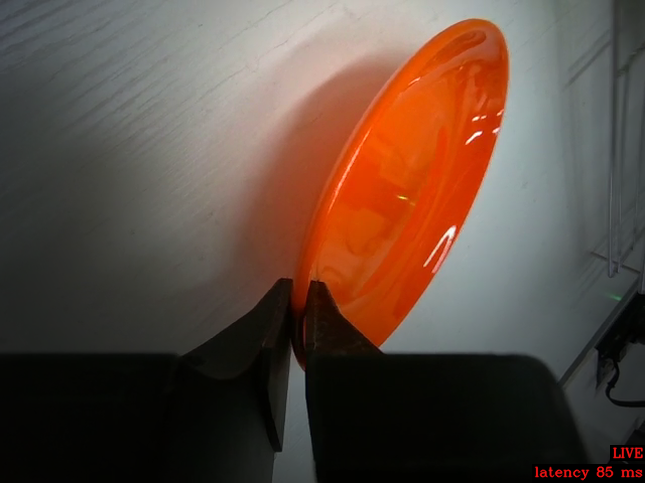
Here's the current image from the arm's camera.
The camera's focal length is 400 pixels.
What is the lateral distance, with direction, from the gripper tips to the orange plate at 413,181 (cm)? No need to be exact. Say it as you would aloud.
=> Five centimetres right.
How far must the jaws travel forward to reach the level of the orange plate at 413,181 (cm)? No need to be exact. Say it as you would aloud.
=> Six centimetres.
